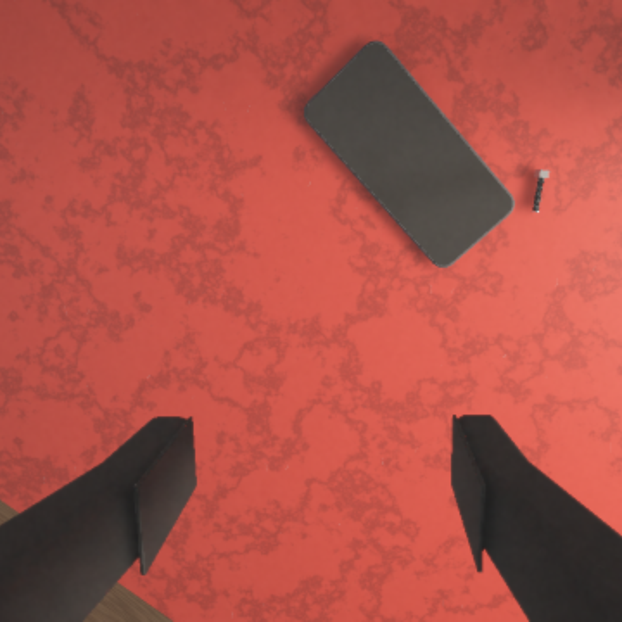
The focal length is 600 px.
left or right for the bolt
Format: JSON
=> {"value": "right"}
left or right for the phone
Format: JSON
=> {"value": "right"}
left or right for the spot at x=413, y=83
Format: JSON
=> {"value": "right"}
